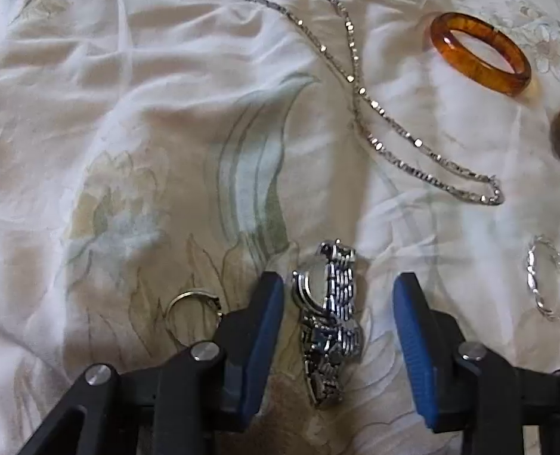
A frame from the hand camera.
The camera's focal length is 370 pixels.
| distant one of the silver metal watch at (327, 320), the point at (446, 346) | silver metal watch at (327, 320) |
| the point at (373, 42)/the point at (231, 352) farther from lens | point at (373, 42) |
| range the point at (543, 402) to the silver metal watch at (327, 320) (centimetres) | 7 |
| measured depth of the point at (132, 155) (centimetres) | 11 |
